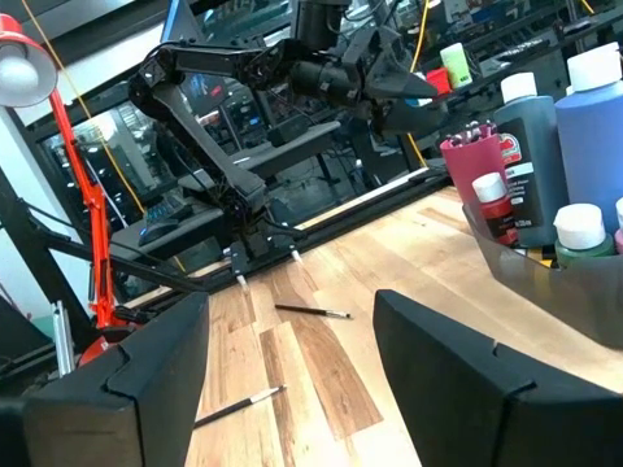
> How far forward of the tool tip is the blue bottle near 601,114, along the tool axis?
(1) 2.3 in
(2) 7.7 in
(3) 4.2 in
(2)
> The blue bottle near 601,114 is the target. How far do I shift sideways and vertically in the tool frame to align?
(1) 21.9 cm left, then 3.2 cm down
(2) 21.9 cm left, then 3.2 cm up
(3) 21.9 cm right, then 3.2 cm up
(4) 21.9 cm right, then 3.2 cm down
(3)
